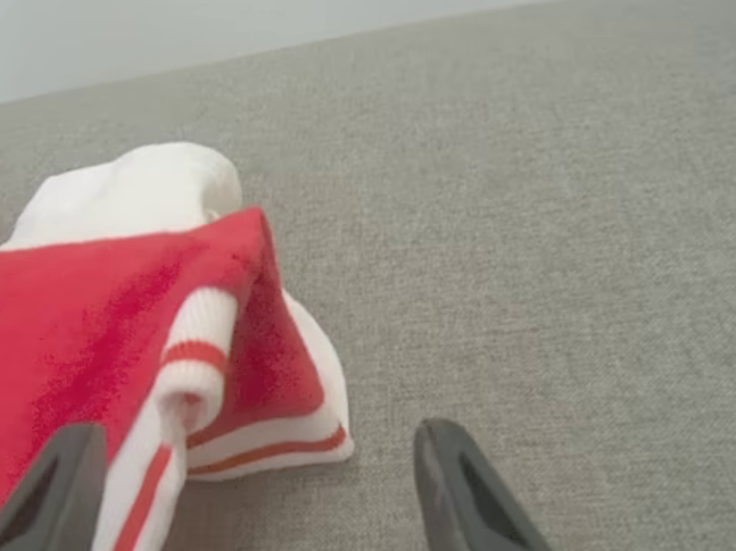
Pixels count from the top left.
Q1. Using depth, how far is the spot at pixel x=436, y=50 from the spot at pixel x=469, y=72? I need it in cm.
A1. 3.5 cm

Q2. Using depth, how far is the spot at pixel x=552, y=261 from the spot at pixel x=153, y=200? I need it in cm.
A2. 10.1 cm

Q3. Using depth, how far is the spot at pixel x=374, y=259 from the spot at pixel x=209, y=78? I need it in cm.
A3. 17.3 cm

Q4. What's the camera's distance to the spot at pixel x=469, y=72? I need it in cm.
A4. 30.4 cm

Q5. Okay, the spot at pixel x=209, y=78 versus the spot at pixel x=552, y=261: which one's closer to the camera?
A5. the spot at pixel x=552, y=261

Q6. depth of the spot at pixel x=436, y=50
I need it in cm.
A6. 33.4 cm

